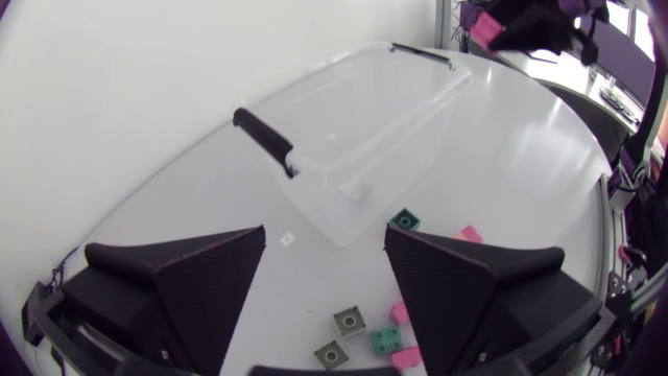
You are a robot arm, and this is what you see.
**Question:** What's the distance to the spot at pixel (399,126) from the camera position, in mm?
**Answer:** About 189 millimetres

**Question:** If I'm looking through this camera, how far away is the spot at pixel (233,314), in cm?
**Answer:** About 6.9 centimetres

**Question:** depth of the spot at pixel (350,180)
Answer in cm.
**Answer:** About 17.2 centimetres

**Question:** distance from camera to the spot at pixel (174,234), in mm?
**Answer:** About 348 millimetres

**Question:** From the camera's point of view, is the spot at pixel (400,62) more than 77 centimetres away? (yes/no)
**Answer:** No

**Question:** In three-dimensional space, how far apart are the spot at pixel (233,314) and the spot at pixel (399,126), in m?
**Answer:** About 0.177 metres

